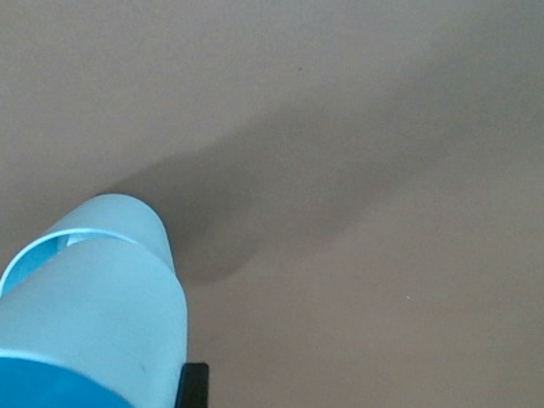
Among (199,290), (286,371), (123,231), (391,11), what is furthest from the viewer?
(286,371)

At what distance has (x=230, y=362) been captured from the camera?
0.325m

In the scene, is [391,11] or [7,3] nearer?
[7,3]

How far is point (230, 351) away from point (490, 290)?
16.1 cm

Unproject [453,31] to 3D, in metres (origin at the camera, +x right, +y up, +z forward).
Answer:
(0.092, 0.088, 0.279)

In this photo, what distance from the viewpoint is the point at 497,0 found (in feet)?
0.907

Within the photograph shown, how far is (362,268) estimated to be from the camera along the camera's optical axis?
31.6 cm

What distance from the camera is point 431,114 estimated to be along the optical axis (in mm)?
292

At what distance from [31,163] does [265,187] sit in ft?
0.417

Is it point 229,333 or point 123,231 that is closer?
point 123,231

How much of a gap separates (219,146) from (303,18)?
0.256ft

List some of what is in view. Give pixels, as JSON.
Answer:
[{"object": "bright cup", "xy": [48, 373]}]

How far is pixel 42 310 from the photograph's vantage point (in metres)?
0.132

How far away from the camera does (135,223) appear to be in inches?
9.21

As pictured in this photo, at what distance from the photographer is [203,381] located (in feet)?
0.480

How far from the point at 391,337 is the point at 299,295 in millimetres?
65

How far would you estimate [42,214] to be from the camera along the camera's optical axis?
0.908 feet

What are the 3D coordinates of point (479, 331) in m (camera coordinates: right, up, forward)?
(0.127, -0.078, 0.340)
